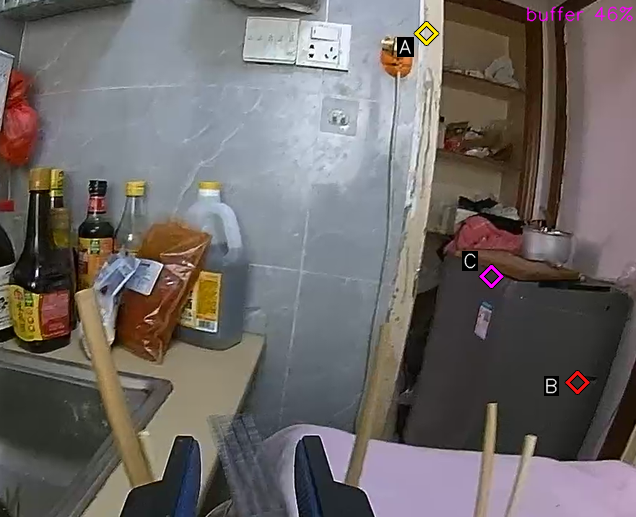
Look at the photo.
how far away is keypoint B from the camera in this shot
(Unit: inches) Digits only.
45
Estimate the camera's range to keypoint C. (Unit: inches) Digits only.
47
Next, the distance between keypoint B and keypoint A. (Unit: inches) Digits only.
41
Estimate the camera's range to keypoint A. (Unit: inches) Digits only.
26
